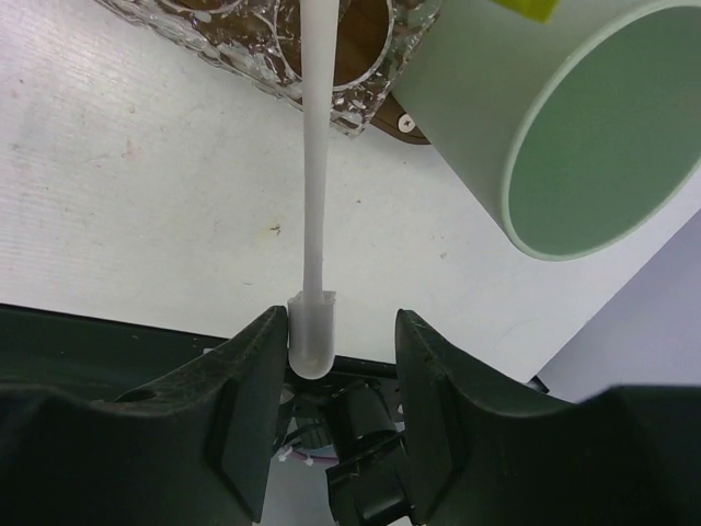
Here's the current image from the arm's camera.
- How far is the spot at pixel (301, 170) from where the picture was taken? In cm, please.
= 27.7
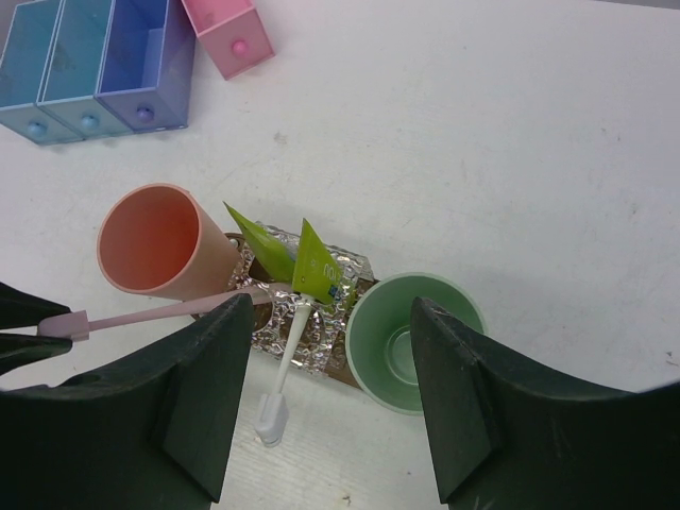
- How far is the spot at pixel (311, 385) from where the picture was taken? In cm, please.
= 41.1
